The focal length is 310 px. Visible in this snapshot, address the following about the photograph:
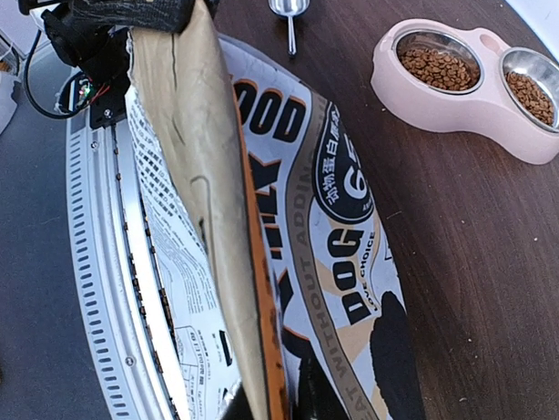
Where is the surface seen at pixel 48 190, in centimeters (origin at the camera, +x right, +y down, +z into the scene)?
(-32.2, -2.5, 34.7)

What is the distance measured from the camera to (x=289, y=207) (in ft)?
0.430

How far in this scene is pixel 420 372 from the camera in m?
0.262

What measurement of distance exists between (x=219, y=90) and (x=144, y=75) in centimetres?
4.7

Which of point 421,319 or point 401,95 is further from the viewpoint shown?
point 401,95

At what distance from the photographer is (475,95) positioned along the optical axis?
286mm

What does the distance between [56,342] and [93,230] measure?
15.2 centimetres

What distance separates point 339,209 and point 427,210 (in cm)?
20.3

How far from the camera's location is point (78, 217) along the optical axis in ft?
1.091

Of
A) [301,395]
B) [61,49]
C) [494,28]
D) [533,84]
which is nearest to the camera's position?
[301,395]

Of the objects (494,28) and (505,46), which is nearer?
(505,46)

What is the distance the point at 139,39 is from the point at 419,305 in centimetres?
31.3

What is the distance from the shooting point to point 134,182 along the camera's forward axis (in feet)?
1.121

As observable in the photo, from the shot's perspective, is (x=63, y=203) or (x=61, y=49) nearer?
(x=61, y=49)

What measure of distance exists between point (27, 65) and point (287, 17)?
0.363 meters

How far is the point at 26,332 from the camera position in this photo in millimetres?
294

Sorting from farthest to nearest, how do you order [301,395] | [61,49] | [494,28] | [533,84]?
[494,28], [533,84], [61,49], [301,395]

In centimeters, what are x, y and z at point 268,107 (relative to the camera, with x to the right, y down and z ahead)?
(-0.4, -3.9, 11.4)

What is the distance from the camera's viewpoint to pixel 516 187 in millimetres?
305

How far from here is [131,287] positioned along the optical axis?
30.7 cm

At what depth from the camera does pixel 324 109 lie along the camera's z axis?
5.23 inches

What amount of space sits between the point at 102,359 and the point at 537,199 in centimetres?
56.1

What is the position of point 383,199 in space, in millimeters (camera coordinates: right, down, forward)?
(110, -11, 315)
